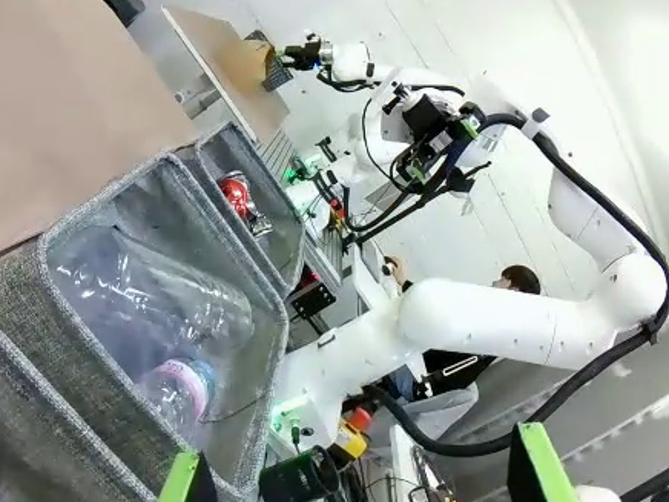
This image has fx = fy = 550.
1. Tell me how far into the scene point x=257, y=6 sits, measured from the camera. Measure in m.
Around 3.48m.
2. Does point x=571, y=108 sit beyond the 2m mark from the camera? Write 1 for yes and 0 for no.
1
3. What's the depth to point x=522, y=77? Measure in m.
Around 3.49m.
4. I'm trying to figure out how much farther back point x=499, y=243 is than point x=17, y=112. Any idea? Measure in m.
Around 3.19m.
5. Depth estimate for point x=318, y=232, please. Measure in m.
Around 2.09m.
